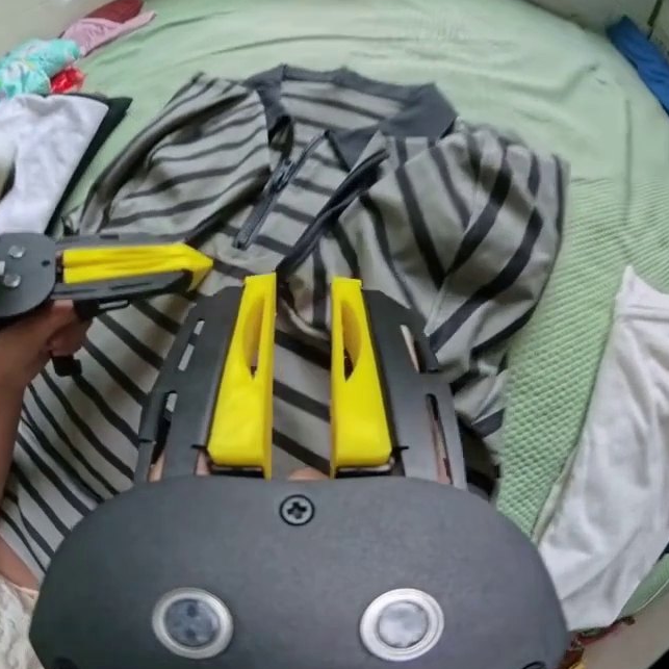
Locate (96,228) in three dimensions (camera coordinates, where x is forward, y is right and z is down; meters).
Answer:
(0.270, -0.297, -0.123)

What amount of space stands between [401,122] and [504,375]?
11.37 inches

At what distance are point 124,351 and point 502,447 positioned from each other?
14.31 inches

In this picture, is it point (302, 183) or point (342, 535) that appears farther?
point (302, 183)

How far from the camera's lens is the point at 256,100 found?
287 mm

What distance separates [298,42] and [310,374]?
1.836 feet

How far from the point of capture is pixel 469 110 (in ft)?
0.948

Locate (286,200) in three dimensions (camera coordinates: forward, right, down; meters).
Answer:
(0.267, -0.047, -0.134)

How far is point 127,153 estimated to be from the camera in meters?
0.253

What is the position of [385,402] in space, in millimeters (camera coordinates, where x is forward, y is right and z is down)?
(76, 13, 18)

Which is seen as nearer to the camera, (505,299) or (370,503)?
(370,503)

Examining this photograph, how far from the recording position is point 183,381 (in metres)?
0.074

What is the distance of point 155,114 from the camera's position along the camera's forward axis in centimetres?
31.3

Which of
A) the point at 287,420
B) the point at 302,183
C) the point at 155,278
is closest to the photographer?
the point at 155,278

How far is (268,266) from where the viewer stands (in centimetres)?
25.4

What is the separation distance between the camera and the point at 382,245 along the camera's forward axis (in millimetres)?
207

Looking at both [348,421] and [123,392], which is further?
[123,392]

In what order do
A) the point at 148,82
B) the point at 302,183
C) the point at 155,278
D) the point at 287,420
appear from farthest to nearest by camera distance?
the point at 148,82 → the point at 302,183 → the point at 287,420 → the point at 155,278

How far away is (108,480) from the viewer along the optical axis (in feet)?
0.746

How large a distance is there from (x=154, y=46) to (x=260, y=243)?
0.720 meters

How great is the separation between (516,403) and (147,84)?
28.70 inches

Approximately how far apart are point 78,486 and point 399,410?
0.371m

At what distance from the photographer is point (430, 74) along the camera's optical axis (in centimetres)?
30.7
